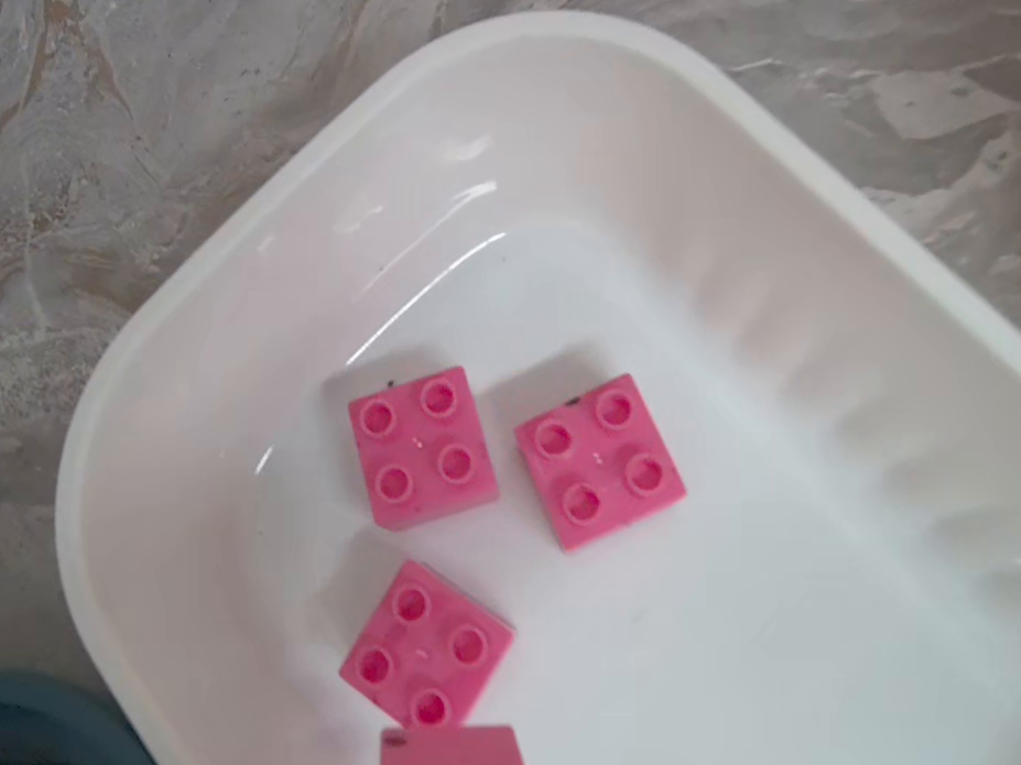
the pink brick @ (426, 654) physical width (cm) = 3.1
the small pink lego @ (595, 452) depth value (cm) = 18.0
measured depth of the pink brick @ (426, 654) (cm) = 17.8
